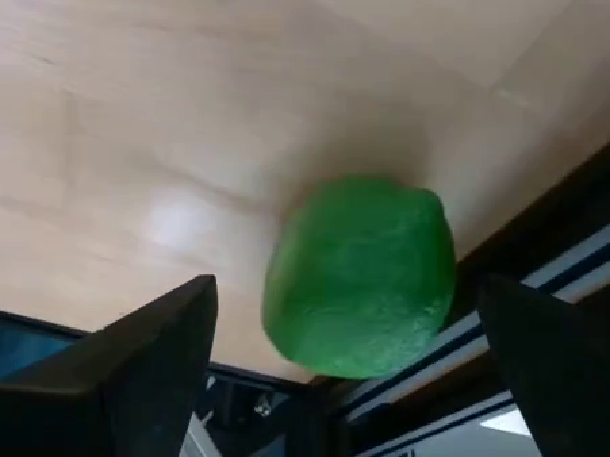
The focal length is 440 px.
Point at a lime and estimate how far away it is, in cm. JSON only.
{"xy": [360, 275], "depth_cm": 10.0}
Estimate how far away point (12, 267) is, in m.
0.171
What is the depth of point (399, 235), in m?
0.102
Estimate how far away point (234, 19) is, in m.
0.090
